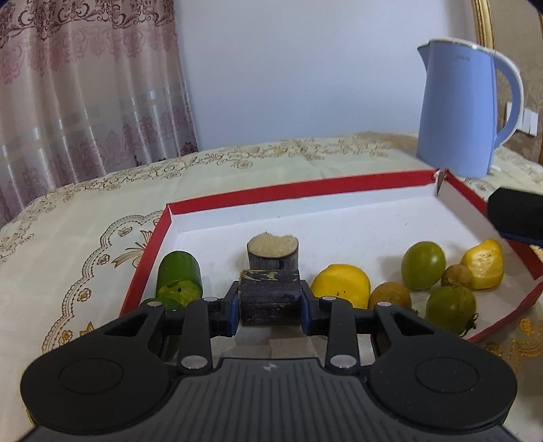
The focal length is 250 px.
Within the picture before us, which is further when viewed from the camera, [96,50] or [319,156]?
[96,50]

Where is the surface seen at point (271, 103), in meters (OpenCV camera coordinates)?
(0.008, -0.525, 1.004)

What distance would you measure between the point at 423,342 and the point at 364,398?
0.096ft

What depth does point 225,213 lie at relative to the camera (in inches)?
9.97

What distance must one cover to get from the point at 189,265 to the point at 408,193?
0.800ft

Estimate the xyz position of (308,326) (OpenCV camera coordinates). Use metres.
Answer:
(0.016, 0.042, 0.100)

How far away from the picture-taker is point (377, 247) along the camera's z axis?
0.683 ft

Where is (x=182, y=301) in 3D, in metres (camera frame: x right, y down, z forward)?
(-0.056, 0.048, 0.151)

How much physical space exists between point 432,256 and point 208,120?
1.179 metres

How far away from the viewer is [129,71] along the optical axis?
0.781 meters

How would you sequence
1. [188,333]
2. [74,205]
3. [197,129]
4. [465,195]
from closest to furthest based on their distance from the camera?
[188,333]
[465,195]
[74,205]
[197,129]

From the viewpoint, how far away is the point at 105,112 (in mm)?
701

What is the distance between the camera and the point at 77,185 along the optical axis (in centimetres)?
46.3

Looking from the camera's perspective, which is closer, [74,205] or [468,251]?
[468,251]

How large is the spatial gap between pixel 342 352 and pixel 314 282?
3.77 inches

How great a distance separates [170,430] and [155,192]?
0.366 m

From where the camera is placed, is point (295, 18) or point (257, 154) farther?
point (295, 18)

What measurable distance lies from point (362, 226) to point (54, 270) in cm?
35.3

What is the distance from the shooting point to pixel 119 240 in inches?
10.22

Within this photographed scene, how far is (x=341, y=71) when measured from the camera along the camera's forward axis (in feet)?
2.721

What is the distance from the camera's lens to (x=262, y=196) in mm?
251

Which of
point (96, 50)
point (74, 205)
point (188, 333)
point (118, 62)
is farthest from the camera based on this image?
point (118, 62)

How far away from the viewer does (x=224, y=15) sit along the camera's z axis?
80.4 cm
